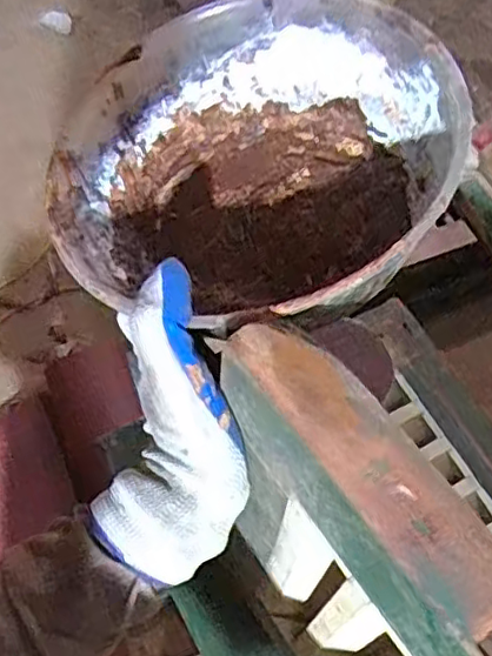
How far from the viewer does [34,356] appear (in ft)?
4.965

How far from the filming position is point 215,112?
0.457 metres

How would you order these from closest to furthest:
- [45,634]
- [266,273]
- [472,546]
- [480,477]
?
[472,546]
[45,634]
[266,273]
[480,477]

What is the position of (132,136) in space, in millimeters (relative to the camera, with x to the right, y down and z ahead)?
(-67, -113, 435)

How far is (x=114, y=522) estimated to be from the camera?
0.329 m

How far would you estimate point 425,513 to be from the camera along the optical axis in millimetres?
258

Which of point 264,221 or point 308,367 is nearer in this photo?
point 308,367

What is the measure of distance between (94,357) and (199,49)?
3.389ft

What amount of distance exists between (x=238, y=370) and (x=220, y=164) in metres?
0.207

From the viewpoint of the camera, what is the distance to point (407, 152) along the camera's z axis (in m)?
0.409

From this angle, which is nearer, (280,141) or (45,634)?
(45,634)

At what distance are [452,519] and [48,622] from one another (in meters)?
0.188

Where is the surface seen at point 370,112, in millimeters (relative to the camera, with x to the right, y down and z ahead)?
(73, -126, 428)

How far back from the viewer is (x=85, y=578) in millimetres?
323

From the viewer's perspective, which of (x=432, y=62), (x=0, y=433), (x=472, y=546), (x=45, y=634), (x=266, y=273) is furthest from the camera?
(x=0, y=433)

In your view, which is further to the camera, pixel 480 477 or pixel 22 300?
pixel 22 300

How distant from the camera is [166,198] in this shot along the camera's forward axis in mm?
452

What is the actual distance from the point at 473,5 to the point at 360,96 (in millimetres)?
1970

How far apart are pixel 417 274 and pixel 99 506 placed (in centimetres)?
120.5

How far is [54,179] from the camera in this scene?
1.276 ft

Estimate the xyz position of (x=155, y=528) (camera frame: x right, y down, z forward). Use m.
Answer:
(-0.041, 0.091, 0.321)

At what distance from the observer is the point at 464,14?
83.64 inches

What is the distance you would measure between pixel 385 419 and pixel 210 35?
0.879ft
